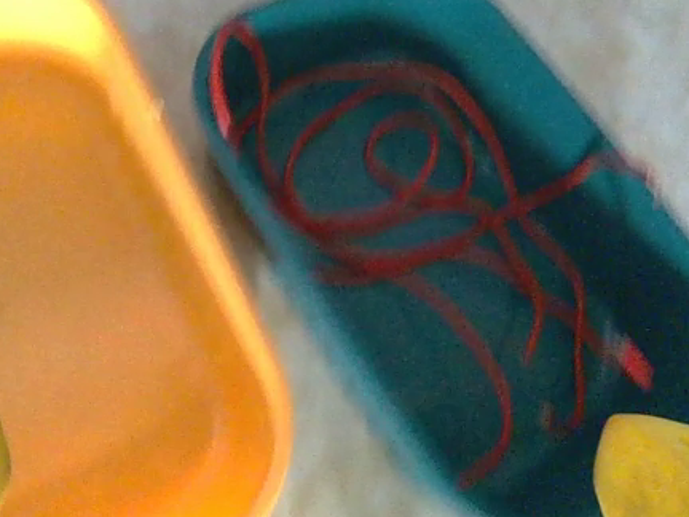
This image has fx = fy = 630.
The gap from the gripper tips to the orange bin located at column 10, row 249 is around 21.6 cm.
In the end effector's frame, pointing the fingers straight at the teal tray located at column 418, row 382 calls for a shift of 5.4 cm right and 12.1 cm down.
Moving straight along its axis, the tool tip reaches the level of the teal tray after 15.4 cm.
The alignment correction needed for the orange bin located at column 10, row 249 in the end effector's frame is 12.5 cm left and 6.0 cm down.
